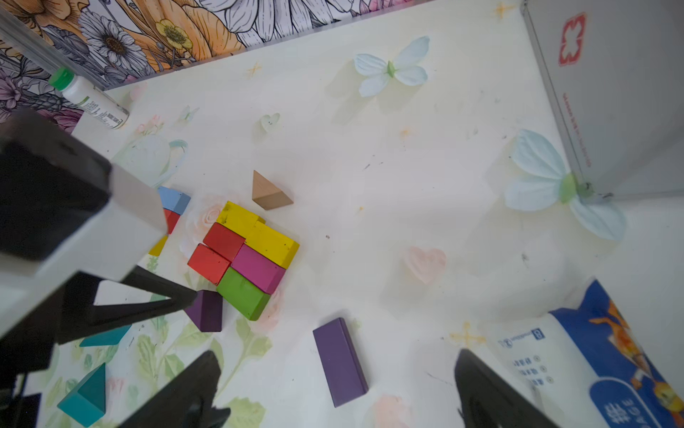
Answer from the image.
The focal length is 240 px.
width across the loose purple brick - 0.032 metres
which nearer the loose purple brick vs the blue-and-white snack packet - the blue-and-white snack packet
